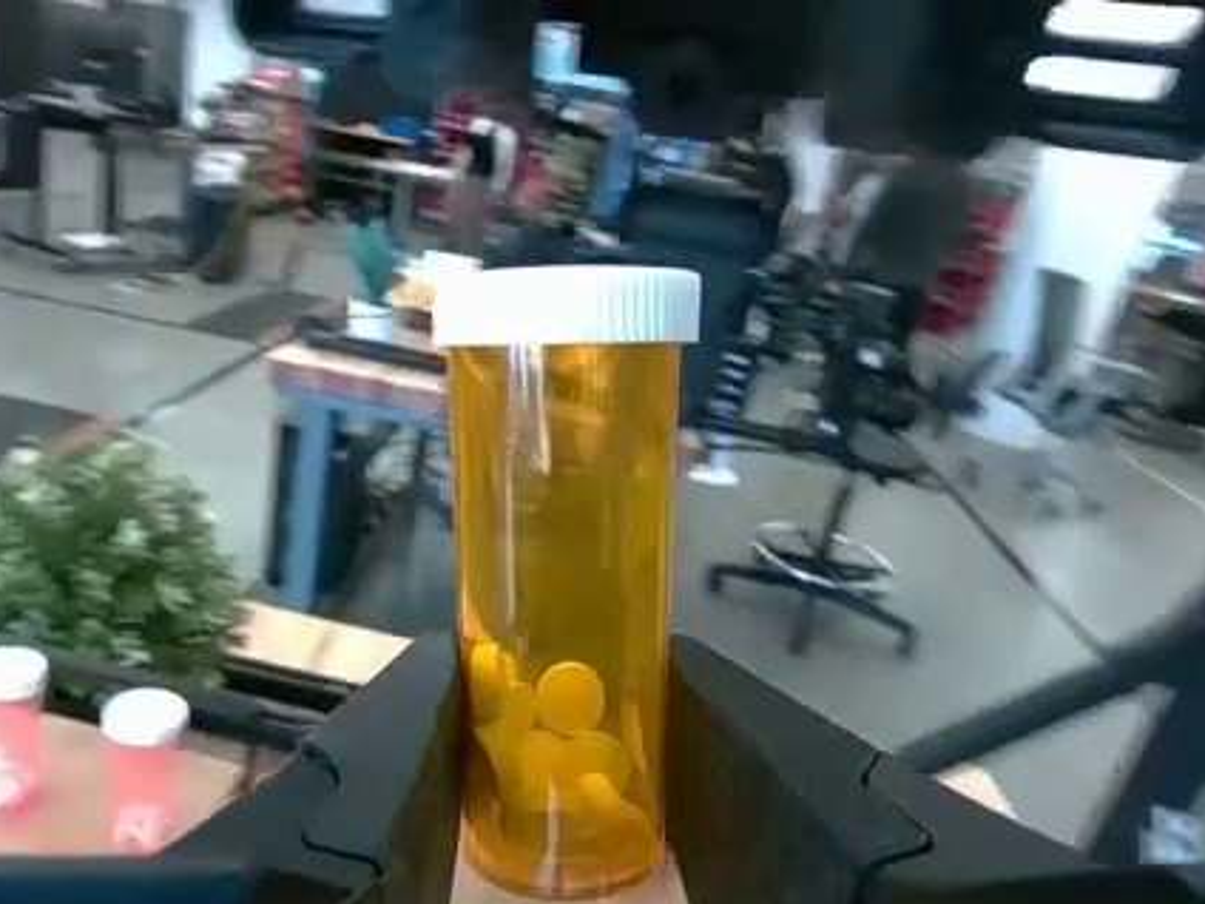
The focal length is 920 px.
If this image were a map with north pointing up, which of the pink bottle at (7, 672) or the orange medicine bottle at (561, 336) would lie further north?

the orange medicine bottle

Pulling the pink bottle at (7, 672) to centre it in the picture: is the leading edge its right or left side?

right

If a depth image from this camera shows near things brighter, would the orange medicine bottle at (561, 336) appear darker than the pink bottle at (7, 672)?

no

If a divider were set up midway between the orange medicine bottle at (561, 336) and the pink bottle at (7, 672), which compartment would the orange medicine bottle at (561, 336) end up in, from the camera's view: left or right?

right

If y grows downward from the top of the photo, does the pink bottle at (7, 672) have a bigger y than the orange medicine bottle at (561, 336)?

yes

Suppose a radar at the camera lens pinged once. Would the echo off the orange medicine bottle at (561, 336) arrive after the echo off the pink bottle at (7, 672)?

no

